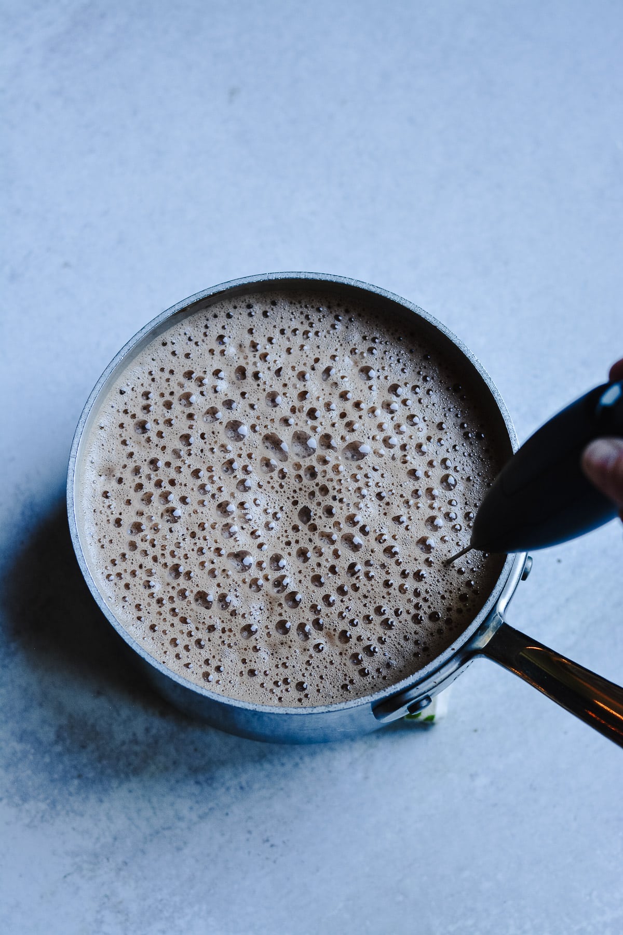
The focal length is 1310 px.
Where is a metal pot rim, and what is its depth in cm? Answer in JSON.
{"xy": [217, 294], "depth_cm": 51.6}
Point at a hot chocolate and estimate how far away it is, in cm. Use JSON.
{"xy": [288, 497], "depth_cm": 49.9}
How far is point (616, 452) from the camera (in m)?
0.370
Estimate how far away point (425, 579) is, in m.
0.494
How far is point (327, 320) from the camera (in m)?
0.526
